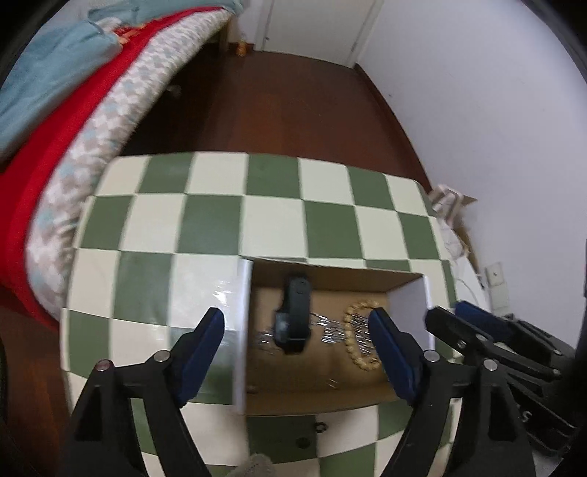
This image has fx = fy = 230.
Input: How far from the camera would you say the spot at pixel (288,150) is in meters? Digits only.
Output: 0.929
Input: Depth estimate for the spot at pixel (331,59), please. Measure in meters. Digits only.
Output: 1.510
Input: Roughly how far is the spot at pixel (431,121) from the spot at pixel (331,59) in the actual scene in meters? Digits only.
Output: 1.295
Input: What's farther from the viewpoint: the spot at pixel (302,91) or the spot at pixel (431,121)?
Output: spot at pixel (302,91)
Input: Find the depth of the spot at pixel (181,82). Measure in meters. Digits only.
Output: 1.007
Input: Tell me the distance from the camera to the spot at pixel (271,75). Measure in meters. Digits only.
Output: 1.208
